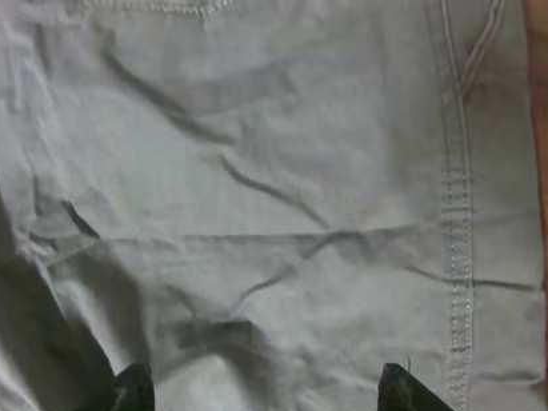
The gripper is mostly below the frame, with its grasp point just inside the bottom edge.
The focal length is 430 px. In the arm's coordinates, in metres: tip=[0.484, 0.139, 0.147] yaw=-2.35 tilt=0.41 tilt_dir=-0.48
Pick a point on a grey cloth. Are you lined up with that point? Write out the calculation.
Grey cloth: at (204, 187)
Where the gripper would land: (302, 290)
Error right in the picture ≈ -0.058 m
Error up in the picture ≈ 0.058 m
Picture right, in the arm's axes = (cos(yaw), sin(yaw)) = (cos(-2.35), sin(-2.35)) = (-0.703, -0.711)
Picture up, in the arm's axes = (-sin(yaw), cos(yaw)) = (0.711, -0.703)
Move = error right · picture right + error up · picture up = -0.058 · (-0.703, -0.711) + 0.058 · (0.711, -0.703) = (0.082, 0.000) m
Goal = tip + move = (0.484, 0.139) + (0.082, 0.000) = (0.566, 0.139) m
Distance to move = √(0.082² + 0.000²) = 0.082 m
Lined up (within 0.02 m)? 0.082 ≥ 0.02, so no
